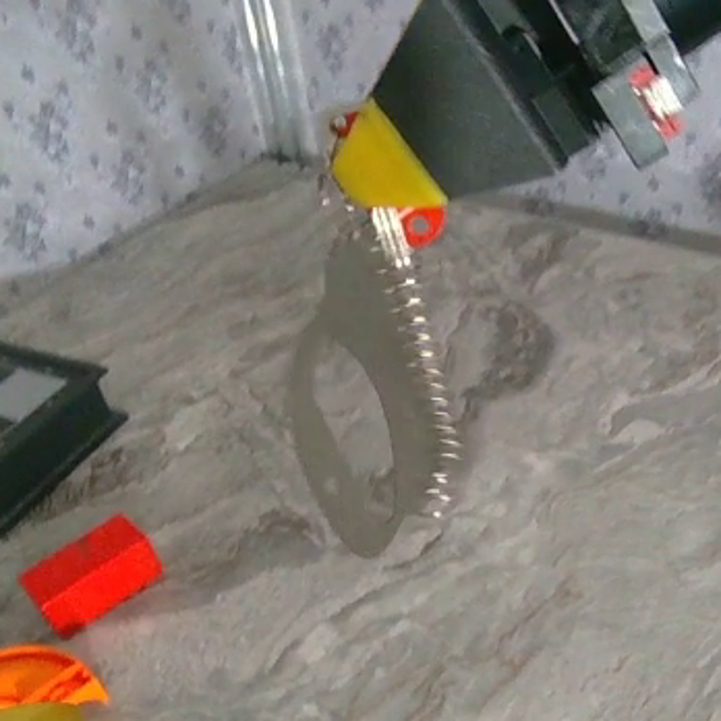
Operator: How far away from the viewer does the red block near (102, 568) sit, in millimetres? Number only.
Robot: 413
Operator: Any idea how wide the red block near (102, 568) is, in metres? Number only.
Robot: 0.039
